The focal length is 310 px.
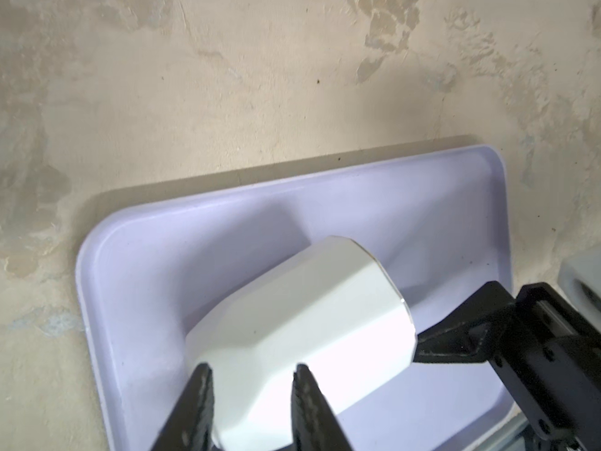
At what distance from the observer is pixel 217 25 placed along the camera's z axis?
18.8cm

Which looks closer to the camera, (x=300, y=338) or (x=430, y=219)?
(x=300, y=338)

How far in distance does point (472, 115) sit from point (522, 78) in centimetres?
9.6

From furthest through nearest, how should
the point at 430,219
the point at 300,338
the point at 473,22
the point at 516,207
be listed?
the point at 516,207
the point at 473,22
the point at 430,219
the point at 300,338

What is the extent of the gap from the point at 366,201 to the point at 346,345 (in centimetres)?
12.7

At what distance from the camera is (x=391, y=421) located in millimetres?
286

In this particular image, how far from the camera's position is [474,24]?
319 millimetres

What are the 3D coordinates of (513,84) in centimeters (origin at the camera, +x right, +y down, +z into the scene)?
(22.5, -14.3, 35.7)

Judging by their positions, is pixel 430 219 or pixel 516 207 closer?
pixel 430 219

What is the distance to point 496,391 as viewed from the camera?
1.189 feet

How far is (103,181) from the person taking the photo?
161mm

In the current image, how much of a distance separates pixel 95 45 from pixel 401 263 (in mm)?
270

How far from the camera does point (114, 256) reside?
16.5 centimetres

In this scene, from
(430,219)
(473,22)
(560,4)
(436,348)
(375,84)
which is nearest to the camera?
(436,348)

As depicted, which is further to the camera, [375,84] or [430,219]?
[430,219]

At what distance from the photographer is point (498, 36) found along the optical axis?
34.0 centimetres

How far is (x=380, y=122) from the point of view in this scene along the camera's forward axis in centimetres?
26.5

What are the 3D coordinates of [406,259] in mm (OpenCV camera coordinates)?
(90, 27, 286)

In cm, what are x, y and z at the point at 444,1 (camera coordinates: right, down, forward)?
(13.1, -19.5, 29.6)

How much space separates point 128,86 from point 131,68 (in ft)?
0.034

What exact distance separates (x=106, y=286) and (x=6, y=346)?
5.4cm

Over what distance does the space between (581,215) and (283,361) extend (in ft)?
1.550

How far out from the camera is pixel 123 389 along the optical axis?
0.567 feet
